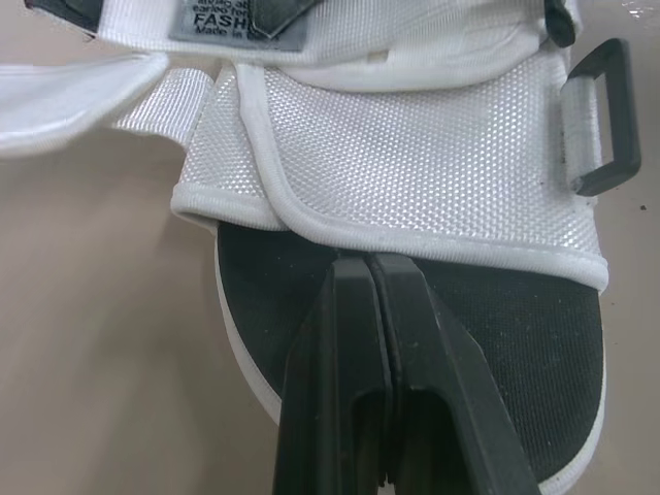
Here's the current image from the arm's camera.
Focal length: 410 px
| nearer of point [92, 68] and point [272, 321] | point [272, 321] |
| distance camera to point [235, 262] (centimetres) | 10.6 |
| farther item, point [210, 454] vs point [209, 109] | point [209, 109] |
| point [210, 454] to point [92, 68] dist (centimetres) | 11.8 |
| sensor-to-point [495, 144] distance (centimetres) | 10.9 |
| camera depth of point [206, 451] (centimetres) | 10.1 |
